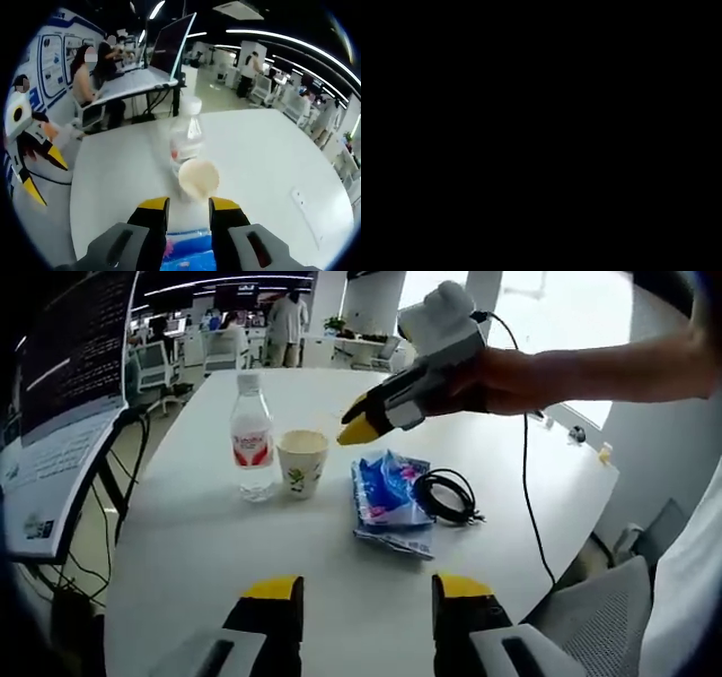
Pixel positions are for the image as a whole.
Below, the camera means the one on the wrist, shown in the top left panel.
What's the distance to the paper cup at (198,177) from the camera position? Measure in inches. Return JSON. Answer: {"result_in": 7.3}
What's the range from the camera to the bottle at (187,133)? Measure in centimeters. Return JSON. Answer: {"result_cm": 17.7}
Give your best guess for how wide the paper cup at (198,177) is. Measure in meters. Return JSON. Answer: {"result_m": 0.065}
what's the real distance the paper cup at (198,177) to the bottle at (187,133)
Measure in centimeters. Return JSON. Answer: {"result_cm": 7.3}
